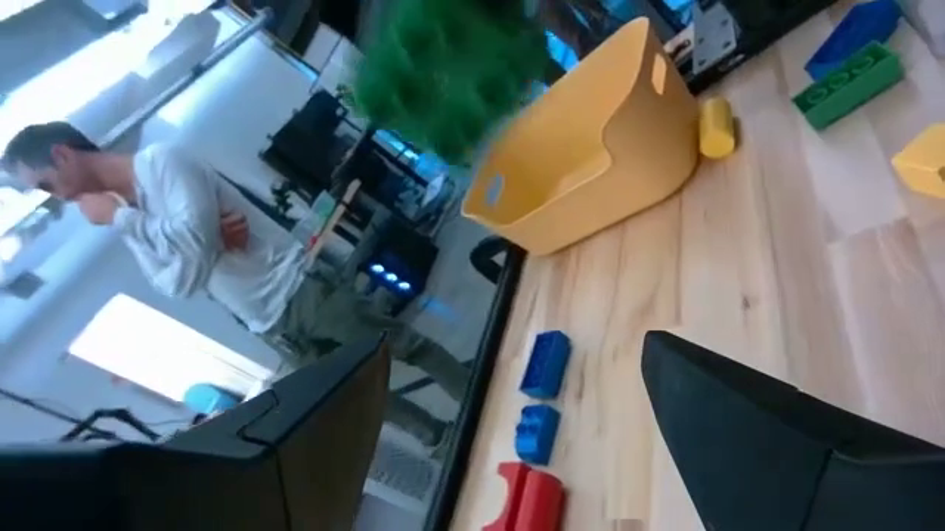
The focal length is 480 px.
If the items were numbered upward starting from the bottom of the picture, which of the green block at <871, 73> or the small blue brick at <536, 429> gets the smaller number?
The small blue brick
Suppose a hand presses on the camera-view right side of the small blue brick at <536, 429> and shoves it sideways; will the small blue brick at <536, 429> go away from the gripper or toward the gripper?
Toward the gripper
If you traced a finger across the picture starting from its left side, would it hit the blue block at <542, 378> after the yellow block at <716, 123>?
No
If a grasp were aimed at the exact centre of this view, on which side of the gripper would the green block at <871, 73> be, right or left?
Right
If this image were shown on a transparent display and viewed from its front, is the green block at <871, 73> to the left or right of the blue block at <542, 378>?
Right
